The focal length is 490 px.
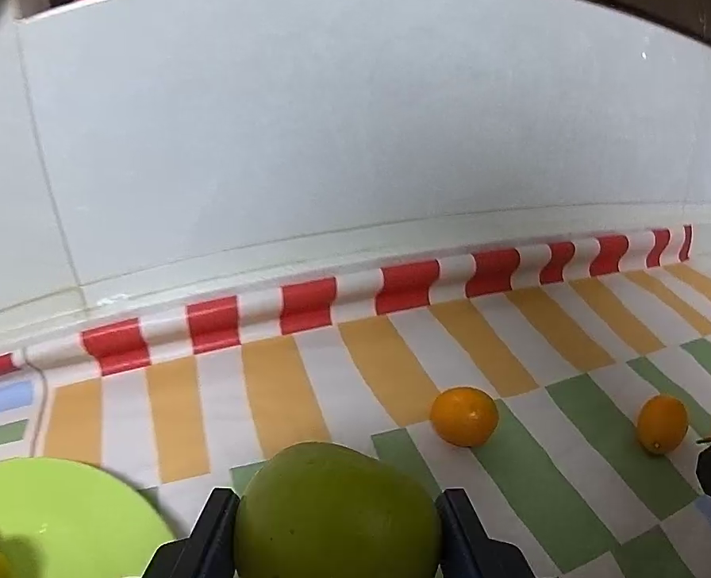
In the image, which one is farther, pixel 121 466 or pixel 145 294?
pixel 145 294

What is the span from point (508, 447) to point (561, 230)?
23.2 cm

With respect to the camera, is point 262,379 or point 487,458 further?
point 262,379

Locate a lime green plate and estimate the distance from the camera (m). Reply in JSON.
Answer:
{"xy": [58, 519], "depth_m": 0.191}

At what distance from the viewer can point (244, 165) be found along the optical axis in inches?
11.91

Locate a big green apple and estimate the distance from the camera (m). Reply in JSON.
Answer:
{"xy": [336, 539], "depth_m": 0.084}

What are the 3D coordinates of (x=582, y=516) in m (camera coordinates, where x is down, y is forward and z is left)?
(0.108, 0.205, -0.116)

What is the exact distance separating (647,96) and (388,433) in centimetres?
38.7

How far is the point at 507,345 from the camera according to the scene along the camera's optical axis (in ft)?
1.08

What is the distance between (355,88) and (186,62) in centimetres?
10.8

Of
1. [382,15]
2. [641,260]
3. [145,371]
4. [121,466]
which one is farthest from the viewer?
[641,260]

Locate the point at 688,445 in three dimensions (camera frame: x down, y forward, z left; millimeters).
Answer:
(86, 240, -208)

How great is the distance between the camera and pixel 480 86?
32.6cm

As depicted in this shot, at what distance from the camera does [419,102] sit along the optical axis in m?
0.32

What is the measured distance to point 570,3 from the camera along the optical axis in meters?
0.31

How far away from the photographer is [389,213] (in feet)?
1.16

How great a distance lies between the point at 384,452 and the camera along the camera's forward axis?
247 mm

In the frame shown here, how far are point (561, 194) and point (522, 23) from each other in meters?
0.15

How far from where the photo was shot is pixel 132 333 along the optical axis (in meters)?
0.30
